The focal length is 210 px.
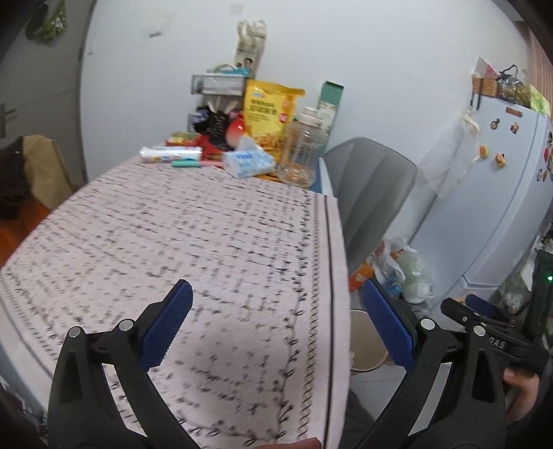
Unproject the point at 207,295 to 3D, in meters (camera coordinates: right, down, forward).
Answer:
(-0.099, 0.106, 0.280)

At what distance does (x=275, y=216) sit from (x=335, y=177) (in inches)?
22.83

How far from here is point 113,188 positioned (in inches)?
16.93

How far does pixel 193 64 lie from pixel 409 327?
1243 mm

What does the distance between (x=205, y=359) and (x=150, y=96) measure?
1.329m

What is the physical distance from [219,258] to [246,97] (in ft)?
1.910

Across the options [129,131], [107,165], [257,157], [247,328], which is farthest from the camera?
[107,165]

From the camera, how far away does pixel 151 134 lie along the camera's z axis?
3.491ft

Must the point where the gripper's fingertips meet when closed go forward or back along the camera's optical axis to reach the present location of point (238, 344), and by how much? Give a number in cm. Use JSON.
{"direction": "forward", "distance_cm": 10.1}

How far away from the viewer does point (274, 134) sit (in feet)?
2.323

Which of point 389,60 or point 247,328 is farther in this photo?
point 389,60

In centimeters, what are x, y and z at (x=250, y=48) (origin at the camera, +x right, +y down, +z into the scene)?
(-11.3, -75.3, 69.2)

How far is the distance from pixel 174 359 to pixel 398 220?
130.0 cm

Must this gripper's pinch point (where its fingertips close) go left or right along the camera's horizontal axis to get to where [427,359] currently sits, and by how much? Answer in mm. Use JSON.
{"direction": "right", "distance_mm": 51}

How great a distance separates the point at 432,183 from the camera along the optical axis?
3.022ft

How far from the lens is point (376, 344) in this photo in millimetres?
627

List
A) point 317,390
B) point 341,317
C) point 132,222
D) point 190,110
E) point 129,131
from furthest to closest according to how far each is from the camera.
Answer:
point 129,131 > point 190,110 > point 132,222 > point 341,317 > point 317,390

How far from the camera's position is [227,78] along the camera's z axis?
2.434ft

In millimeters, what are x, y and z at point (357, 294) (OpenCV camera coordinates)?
(532, 476, 1261)

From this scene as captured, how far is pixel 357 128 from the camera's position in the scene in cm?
90.6

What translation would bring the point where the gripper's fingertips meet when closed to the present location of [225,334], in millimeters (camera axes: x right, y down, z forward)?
(-64, 110, 109)

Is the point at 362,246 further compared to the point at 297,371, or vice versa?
the point at 362,246

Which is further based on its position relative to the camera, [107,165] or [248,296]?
[107,165]

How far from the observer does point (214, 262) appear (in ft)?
1.091

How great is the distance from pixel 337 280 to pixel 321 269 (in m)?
0.035

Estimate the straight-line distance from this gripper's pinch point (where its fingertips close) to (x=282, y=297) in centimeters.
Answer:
19.3

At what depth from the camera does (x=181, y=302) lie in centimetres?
9.9
